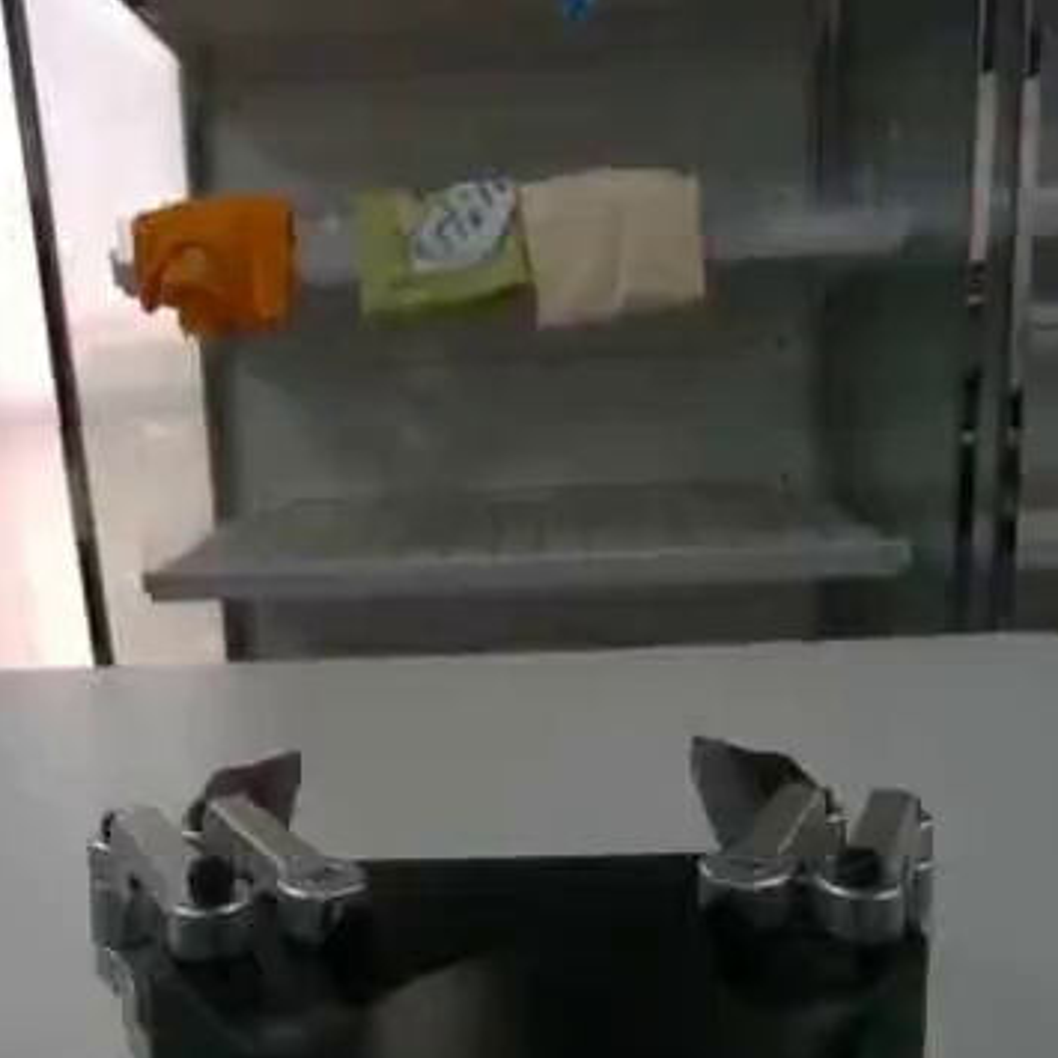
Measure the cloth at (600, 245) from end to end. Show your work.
True size ~ 18.9 cm
Opposite edges: (528, 256), (699, 231)
Size in the image = sqrt((699 - 528)**2 + (256 - 231)**2) = 173 px
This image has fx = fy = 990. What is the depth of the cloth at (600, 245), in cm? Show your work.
Depth = focal length * true size / size in the image = 990 * 18.9 / 173 = 108.2 cm
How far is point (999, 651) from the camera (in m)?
0.600
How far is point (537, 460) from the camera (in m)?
1.522
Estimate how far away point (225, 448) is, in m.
1.552
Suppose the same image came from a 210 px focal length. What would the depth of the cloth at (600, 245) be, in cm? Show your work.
Depth = focal length * true size / size in the image = 210 * 18.9 / 173 = 22.9 cm
